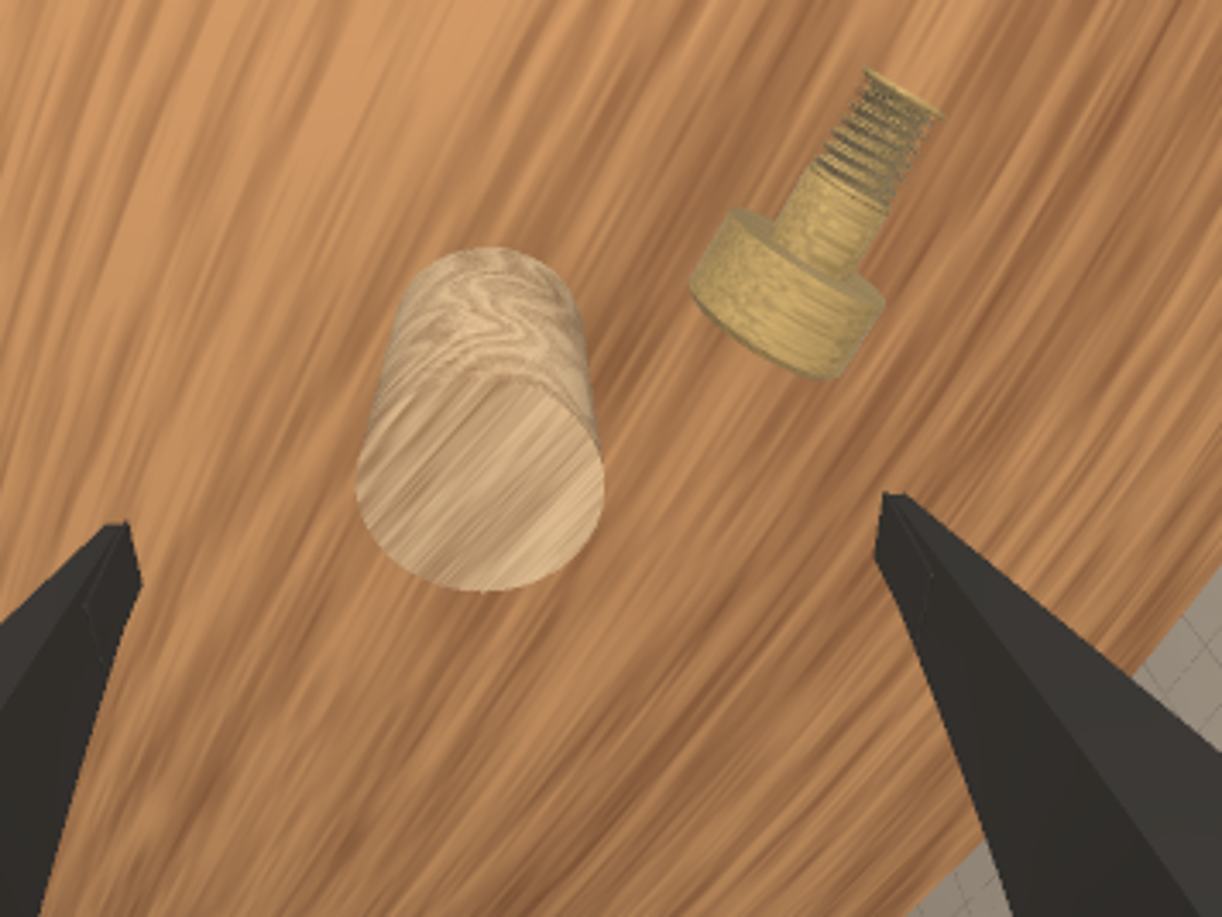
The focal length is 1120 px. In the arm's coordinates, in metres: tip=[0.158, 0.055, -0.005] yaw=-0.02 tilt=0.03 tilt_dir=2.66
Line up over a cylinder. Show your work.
Cylinder: at (482, 427)
Where the gripper would land: (507, 499)
Error right in the image: about -0.003 m
Error up in the image: about 0.011 m
Image right, in the arm's axes = (cos(yaw), sin(yaw)) = (cos(-0.02), sin(-0.02)) = (1.000, -0.020)
Image up, in the arm's axes = (-sin(yaw), cos(yaw)) = (0.020, 1.000)
Move = error right * image right + error up * image up = -0.003 * (1.000, -0.020) + 0.011 * (0.020, 1.000) = (-0.003, 0.011) m
New position = tip + move = (0.158, 0.055) + (-0.003, 0.011) = (0.155, 0.066) m
Distance to move = sqrt((-0.003)^2 + 0.011^2) = 0.011 m
Already lined up (within 0.02 m)? 0.011 < 0.02, so yes
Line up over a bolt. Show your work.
Bolt: at (815, 242)
Where the gripper would land: (507, 499)
Error right in the image: about 0.049 m
Error up in the image: about 0.025 m
Image right, in the arm's axes = (cos(yaw), sin(yaw)) = (cos(-0.02), sin(-0.02)) = (1.000, -0.020)
Image up, in the arm's axes = (-sin(yaw), cos(yaw)) = (0.020, 1.000)
Move = error right * image right + error up * image up = 0.049 * (1.000, -0.020) + 0.025 * (0.020, 1.000) = (0.050, 0.024) m
New position = tip + move = (0.158, 0.055) + (0.050, 0.024) = (0.208, 0.079) m
Distance to move = sqrt(0.050^2 + 0.024^2) = 0.055 m
Already lined up (within 0.02 m)? 0.055 >= 0.02, so no
